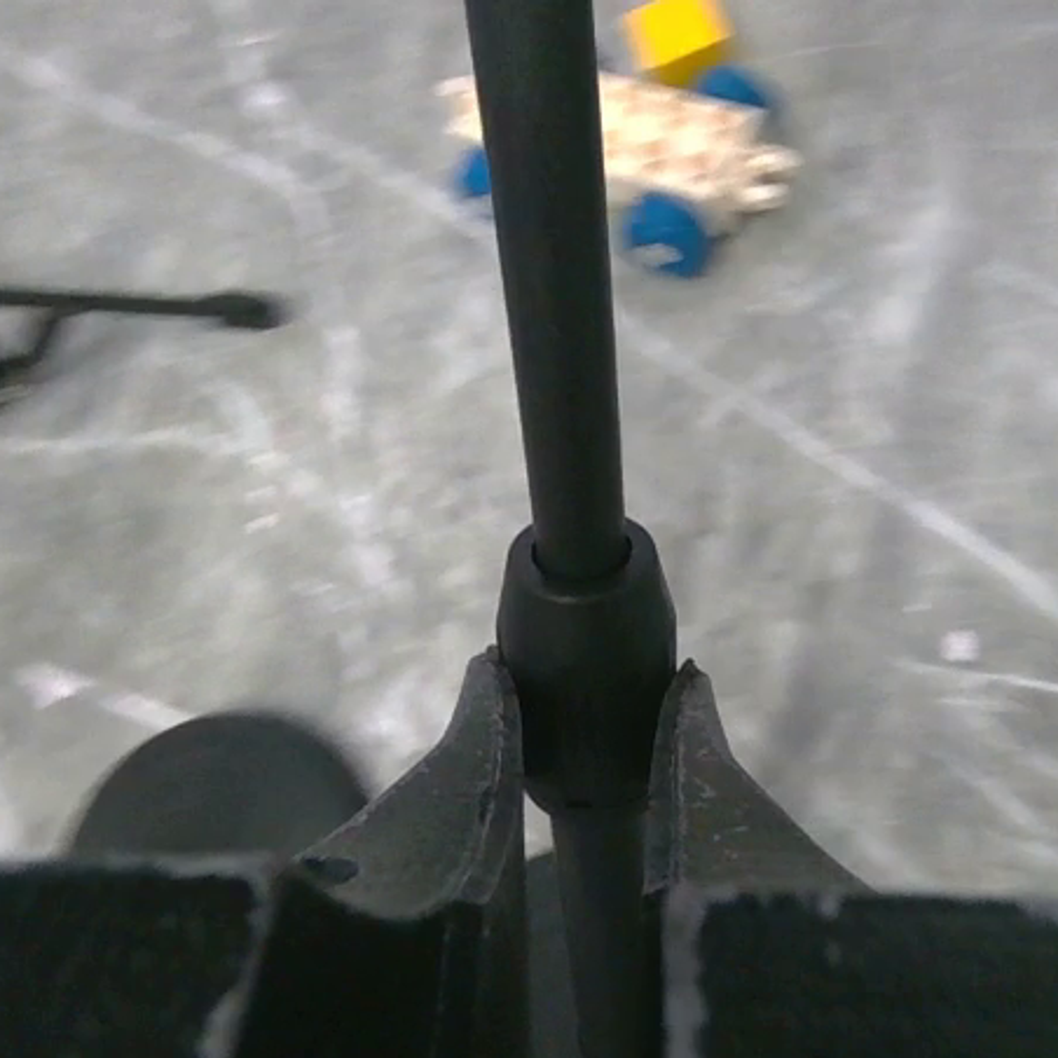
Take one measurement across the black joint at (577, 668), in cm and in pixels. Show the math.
Actual size ~ 2.1 cm
Opposite edges: (511, 675), (675, 660)
Size in pixels = sqrt((675 - 511)**2 + (675 - 660)**2) = 165 px
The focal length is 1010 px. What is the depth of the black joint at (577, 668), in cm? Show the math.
Distance from the camera = focal length * actual size / size in pixels = 1010 * 2.1 / 165 = 12.9 cm
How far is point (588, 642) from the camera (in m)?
0.123
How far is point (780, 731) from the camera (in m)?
0.279
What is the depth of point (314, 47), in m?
0.392
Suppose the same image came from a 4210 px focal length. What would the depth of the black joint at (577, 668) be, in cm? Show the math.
Distance from the camera = focal length * actual size / size in pixels = 4210 * 2.1 / 165 = 53.6 cm
